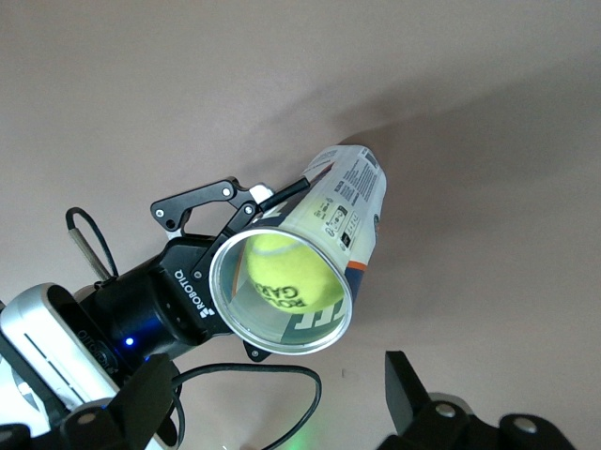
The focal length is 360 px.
Please say distance from gripper finger tip until the yellow-green tennis ball at (288, 274).
Answer:
54 mm
